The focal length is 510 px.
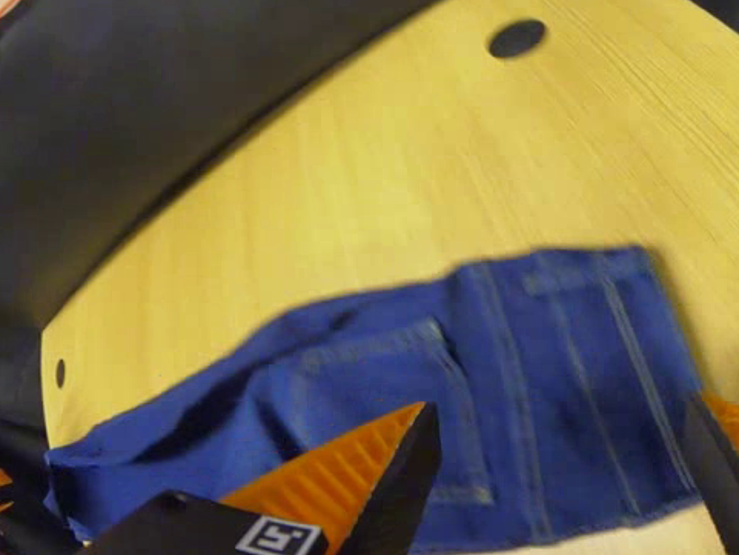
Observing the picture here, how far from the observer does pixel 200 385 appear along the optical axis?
31.3 centimetres

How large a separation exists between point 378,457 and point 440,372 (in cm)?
13.0

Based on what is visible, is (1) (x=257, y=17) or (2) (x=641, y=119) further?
(1) (x=257, y=17)

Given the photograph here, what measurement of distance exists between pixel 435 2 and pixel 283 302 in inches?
15.18

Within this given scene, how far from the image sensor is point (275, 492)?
0.338ft

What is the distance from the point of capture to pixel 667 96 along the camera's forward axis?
0.271 m

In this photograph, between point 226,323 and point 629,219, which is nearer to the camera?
point 629,219

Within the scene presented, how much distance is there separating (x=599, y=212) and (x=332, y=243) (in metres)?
0.214

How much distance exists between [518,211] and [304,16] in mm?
335

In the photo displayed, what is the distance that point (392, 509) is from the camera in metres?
0.104

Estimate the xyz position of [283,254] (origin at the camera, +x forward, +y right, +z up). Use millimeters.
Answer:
(436, -77, 20)

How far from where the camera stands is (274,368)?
0.284m

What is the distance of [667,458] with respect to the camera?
0.589 ft

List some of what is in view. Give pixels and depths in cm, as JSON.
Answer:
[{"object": "jeans", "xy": [524, 392], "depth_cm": 22.1}]

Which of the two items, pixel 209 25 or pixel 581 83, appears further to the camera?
pixel 209 25

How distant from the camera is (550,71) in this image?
339 mm

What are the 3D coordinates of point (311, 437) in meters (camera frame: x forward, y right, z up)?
(0.266, -0.039, -0.100)

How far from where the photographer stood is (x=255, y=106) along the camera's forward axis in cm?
53.7
